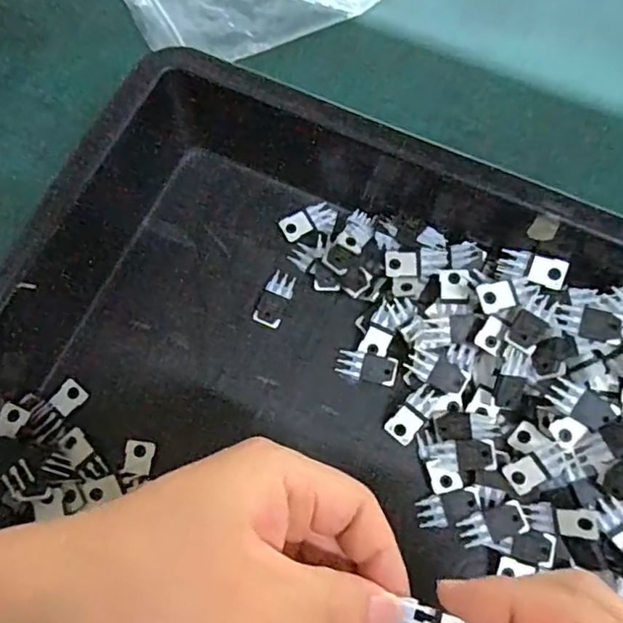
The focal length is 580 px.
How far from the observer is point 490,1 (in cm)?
43.8

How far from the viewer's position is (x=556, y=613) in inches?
7.30

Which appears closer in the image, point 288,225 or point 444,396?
point 444,396

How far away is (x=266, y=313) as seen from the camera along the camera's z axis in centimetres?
34.3

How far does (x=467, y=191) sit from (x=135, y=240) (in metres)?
0.200

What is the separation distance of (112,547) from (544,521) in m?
0.217

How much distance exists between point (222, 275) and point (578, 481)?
0.724 feet

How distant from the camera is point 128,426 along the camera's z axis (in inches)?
12.50

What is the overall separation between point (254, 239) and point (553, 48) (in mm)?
269

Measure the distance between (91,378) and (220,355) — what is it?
75 mm

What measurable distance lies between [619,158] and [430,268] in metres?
0.176

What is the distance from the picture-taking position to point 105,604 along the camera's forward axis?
0.179m

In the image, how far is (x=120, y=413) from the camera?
0.319 m

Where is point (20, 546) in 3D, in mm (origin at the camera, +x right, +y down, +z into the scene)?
(-97, 78, 189)

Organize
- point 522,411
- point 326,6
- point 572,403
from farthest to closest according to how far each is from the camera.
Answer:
1. point 326,6
2. point 522,411
3. point 572,403

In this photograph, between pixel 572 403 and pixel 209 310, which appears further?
pixel 209 310

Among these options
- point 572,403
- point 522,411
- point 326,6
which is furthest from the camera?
point 326,6

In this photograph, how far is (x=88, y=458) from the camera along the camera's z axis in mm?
308

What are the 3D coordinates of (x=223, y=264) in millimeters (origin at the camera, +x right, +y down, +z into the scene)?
(-54, -29, 353)

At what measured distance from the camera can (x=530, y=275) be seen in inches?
12.60

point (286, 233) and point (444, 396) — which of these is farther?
point (286, 233)

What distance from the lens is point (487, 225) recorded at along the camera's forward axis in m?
0.340

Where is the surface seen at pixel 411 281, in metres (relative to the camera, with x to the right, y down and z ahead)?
(0.056, -0.017, 0.329)
